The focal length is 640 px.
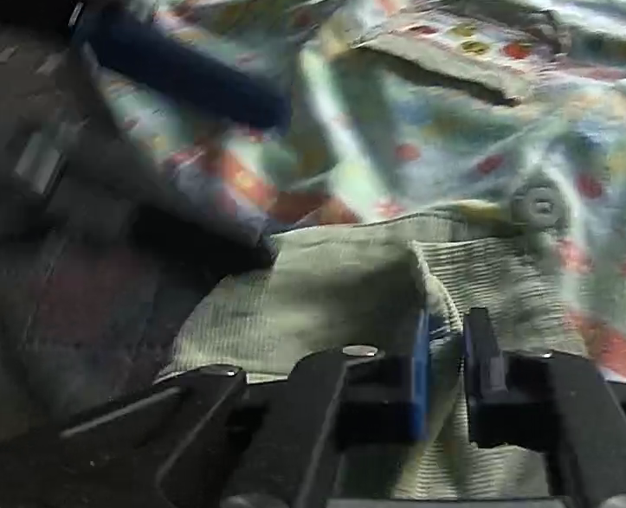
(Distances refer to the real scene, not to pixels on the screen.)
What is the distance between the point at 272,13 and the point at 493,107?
140 millimetres

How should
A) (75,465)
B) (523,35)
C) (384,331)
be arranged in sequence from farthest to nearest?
(523,35) > (384,331) > (75,465)

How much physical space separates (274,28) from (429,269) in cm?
18.3

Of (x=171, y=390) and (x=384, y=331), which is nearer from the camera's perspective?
(x=171, y=390)

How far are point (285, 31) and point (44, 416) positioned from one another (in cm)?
20.7

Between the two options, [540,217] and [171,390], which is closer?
[171,390]

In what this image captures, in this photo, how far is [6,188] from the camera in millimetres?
103

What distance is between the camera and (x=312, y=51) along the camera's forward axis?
277mm

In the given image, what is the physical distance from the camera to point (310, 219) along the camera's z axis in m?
0.214

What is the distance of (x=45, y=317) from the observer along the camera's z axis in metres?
0.238

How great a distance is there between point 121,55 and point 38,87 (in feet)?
0.796

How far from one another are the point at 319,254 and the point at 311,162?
0.062 meters

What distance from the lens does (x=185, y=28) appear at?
339 mm

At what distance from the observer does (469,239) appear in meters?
0.191

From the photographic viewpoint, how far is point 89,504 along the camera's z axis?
61mm

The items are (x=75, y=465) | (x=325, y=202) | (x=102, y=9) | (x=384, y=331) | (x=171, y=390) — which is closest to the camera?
(x=75, y=465)

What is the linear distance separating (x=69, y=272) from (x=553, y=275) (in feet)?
0.601

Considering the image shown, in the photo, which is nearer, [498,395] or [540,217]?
[498,395]

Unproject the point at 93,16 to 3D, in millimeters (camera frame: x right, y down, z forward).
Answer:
(-58, -57, 149)

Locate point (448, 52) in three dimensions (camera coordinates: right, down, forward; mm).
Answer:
(56, -85, 259)

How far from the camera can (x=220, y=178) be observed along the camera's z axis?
24.3 centimetres

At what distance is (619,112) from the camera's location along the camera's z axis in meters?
0.212

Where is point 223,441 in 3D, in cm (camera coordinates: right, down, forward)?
(-1.2, 2.5, 8.2)
